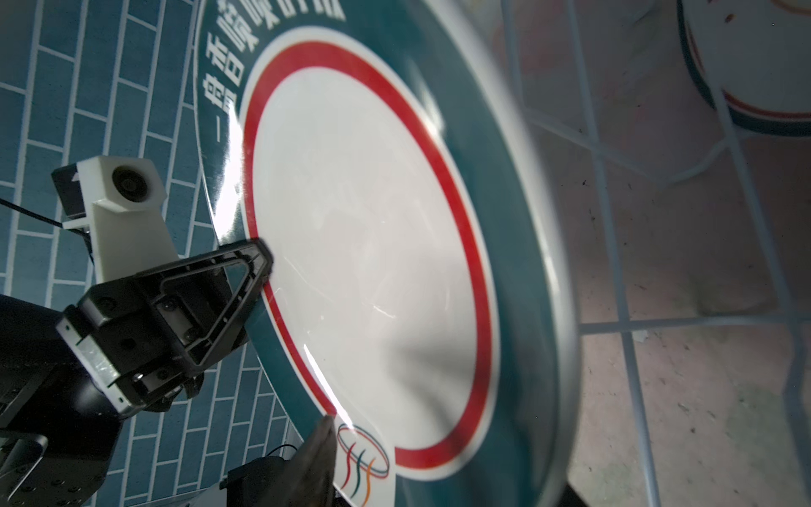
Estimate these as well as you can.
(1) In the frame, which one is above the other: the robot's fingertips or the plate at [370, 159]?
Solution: the plate at [370, 159]
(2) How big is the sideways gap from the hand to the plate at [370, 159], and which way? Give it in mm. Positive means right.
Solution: -10
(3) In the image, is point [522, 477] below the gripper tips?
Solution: yes
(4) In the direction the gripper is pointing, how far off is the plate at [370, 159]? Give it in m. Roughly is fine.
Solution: 0.02
